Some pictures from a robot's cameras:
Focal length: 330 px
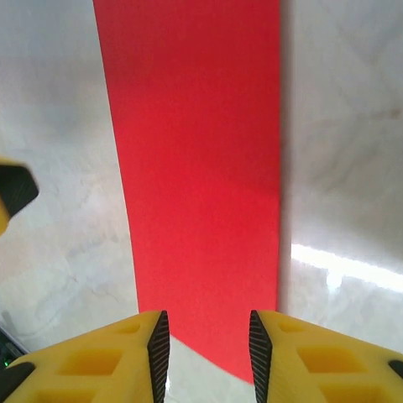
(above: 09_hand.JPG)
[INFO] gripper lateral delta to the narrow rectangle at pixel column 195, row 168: 0.5 centimetres to the left
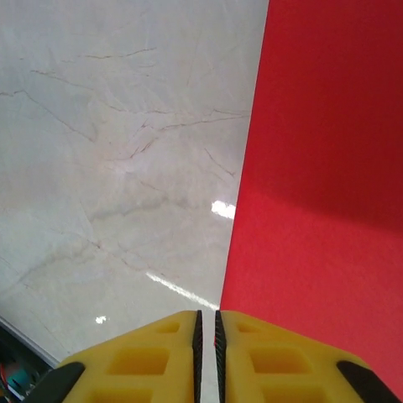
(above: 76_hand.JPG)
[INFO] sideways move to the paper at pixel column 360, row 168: 5.2 centimetres to the right
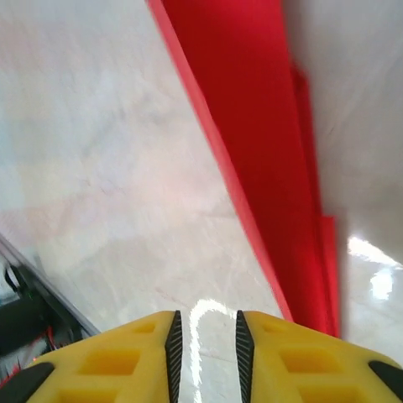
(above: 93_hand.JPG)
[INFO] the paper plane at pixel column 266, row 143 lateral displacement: 2.1 centimetres to the right
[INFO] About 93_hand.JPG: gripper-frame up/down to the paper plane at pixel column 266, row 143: 3.9 centimetres up
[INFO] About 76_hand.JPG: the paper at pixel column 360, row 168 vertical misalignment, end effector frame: 3.3 centimetres up
